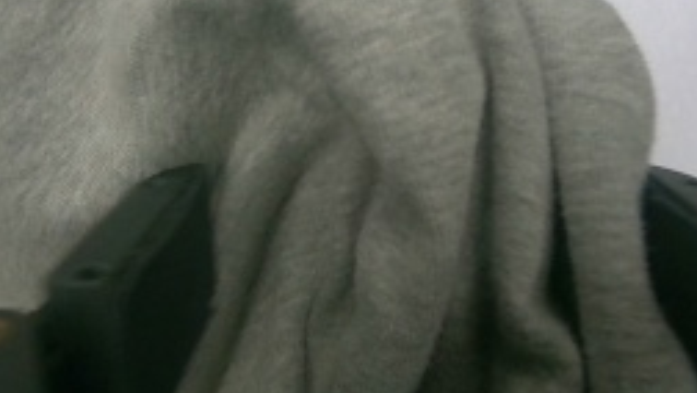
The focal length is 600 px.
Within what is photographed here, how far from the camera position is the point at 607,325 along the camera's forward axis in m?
0.08

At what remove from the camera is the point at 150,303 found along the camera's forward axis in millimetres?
71

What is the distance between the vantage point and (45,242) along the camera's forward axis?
0.10m

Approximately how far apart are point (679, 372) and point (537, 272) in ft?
0.07

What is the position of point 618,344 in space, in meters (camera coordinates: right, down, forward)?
(0.037, 0.020, 0.083)

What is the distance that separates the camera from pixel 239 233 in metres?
0.09

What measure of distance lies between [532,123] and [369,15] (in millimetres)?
27

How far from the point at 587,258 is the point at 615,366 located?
0.01 m

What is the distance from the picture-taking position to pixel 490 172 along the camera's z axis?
8.5 centimetres

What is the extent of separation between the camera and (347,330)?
9.1 cm

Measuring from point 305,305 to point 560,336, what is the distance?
0.04 metres

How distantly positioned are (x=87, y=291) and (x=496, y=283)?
0.05 m

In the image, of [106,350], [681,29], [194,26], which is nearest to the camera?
[106,350]

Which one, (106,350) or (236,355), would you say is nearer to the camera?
(106,350)

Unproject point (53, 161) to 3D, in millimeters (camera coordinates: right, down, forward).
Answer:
(-46, -6, 95)

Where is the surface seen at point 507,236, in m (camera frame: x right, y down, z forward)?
(0.023, 0.006, 0.085)

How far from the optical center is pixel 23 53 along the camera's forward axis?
0.10m

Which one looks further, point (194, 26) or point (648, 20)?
point (648, 20)

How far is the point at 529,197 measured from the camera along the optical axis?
8.3cm

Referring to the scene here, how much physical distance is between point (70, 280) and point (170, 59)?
0.04m

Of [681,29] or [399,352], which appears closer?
[399,352]

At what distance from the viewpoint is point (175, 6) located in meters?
0.09

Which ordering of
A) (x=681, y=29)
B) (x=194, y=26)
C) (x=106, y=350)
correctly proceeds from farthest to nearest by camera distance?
(x=681, y=29) → (x=194, y=26) → (x=106, y=350)
